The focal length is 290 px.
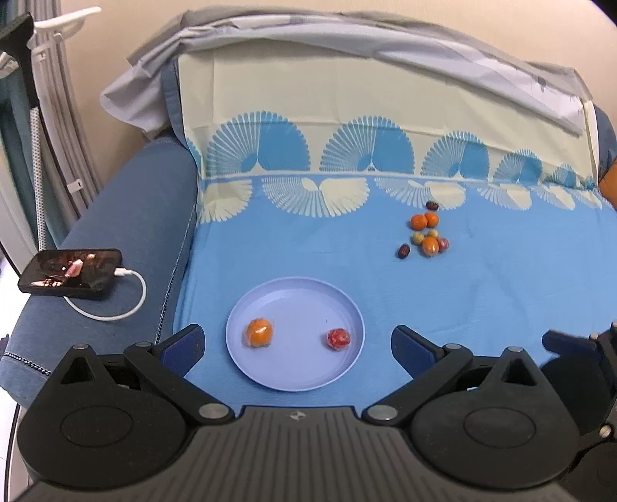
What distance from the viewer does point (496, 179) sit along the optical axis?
79.5cm

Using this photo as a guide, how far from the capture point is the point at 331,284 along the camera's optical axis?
46.2 cm

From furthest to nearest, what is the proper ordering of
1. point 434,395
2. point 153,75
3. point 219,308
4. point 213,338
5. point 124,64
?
point 124,64, point 153,75, point 219,308, point 213,338, point 434,395

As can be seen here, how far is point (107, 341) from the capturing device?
25.8cm

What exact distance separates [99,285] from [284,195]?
0.510 meters

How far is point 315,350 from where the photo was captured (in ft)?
1.304

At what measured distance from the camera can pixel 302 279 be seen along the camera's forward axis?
47.6 centimetres

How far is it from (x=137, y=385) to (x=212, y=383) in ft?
1.005

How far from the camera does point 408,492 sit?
0.035 m

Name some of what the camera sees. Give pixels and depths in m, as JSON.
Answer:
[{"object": "phone", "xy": [71, 272], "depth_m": 0.275}, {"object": "wrapped red fruit", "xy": [338, 339], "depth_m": 0.386}, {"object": "lilac plate", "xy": [301, 380], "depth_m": 0.361}]

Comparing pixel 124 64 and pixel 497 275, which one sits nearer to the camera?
pixel 497 275

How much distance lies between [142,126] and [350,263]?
64.0 centimetres

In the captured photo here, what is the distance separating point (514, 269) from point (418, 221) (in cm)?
25.3

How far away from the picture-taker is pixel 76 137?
2.311ft

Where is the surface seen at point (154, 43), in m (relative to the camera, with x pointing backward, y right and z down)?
(-0.494, -0.364, -0.534)

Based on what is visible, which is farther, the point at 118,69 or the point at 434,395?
the point at 118,69

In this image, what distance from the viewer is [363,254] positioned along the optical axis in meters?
0.558

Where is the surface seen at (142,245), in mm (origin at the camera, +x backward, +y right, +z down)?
(-385, -238, -18)
